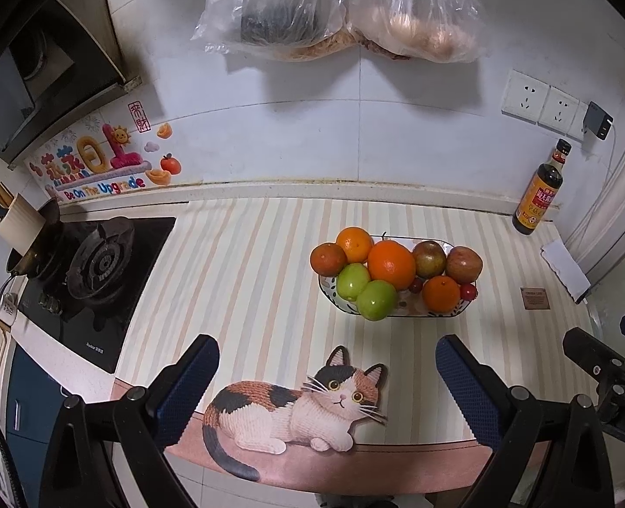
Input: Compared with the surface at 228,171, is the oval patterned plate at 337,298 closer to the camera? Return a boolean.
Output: True
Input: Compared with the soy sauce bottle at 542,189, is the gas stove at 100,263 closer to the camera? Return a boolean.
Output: False
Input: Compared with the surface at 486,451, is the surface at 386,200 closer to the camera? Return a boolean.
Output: False
